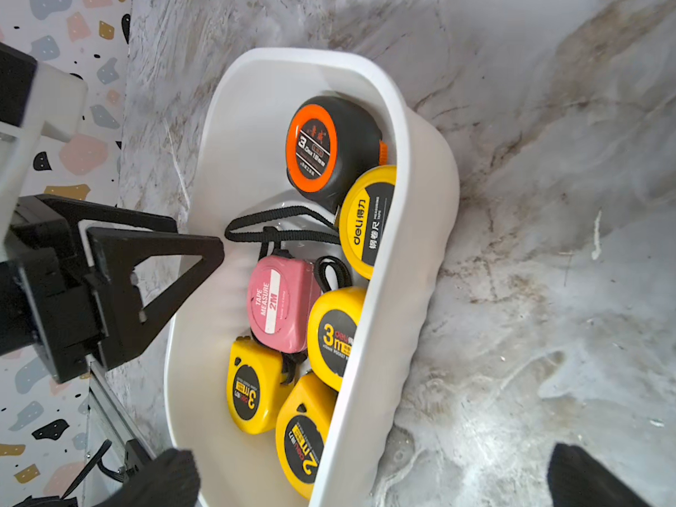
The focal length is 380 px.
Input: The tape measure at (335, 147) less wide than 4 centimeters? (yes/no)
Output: No
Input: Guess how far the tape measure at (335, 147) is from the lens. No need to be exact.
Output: 19 centimeters
